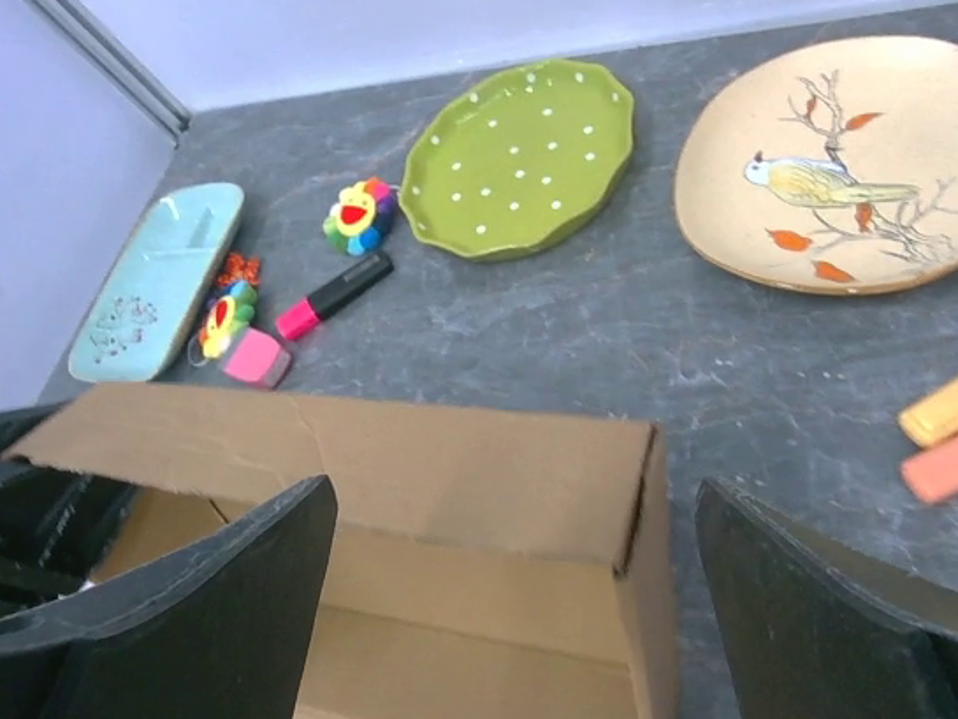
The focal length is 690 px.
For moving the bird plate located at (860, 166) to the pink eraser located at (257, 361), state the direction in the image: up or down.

down

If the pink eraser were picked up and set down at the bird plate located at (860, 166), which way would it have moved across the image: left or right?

right

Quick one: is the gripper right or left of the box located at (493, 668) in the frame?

right

